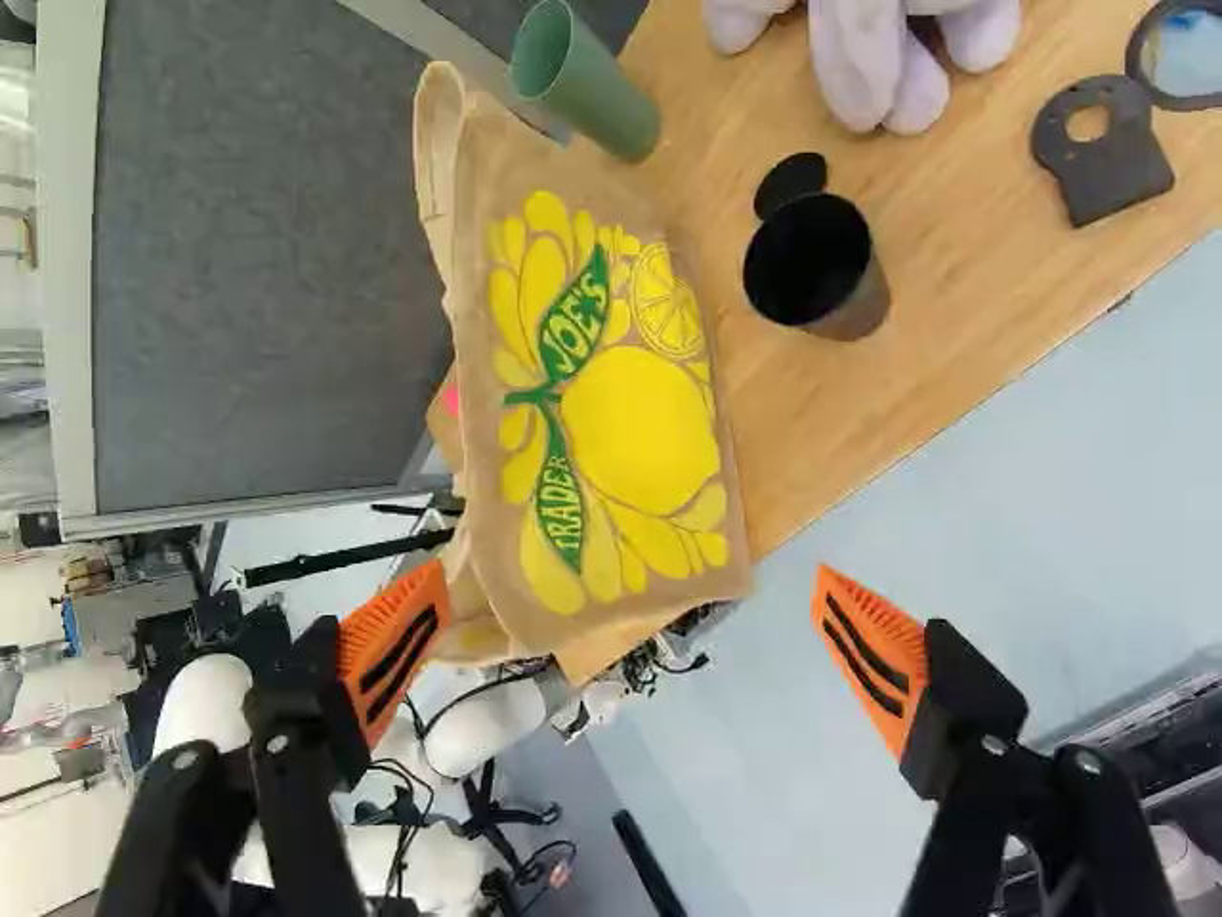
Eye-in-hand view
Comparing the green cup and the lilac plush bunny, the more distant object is the green cup.
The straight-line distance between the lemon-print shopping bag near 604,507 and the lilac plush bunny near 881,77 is 40.8 cm.
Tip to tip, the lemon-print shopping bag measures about 38.5 cm.
